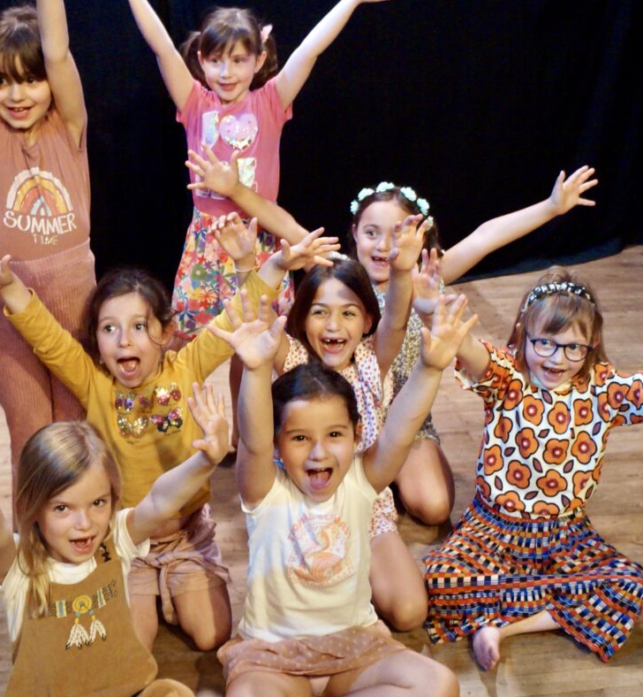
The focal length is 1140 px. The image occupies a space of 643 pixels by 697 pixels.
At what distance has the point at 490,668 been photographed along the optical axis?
2521 millimetres

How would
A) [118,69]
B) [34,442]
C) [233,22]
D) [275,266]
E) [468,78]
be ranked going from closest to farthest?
[34,442], [275,266], [233,22], [118,69], [468,78]

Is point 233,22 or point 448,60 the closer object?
point 233,22

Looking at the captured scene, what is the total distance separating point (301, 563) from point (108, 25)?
2.14 metres

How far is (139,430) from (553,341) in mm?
962

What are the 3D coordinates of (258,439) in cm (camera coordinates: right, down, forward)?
(-12, 17, 217)

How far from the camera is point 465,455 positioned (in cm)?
338

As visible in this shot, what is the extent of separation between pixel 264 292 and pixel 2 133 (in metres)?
0.72

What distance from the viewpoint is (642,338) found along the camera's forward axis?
417 cm

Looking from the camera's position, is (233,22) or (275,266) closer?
(275,266)

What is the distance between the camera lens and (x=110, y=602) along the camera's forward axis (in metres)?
2.14

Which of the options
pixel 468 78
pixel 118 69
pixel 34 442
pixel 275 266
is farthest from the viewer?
pixel 468 78

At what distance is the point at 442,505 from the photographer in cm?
300

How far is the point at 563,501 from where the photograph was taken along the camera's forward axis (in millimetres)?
2653

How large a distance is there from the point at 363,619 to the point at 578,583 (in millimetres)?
551

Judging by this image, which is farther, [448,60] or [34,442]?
[448,60]

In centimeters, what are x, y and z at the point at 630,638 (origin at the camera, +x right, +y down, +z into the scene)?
(71, 66, 264)

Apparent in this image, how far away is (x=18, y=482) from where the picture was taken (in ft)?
7.10

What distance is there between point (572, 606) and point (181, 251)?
209 centimetres

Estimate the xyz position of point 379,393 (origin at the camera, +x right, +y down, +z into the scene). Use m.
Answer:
(0.14, 0.11, 2.82)

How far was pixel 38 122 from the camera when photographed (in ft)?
8.69

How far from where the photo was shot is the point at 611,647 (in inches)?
100

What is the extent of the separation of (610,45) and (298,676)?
331 centimetres
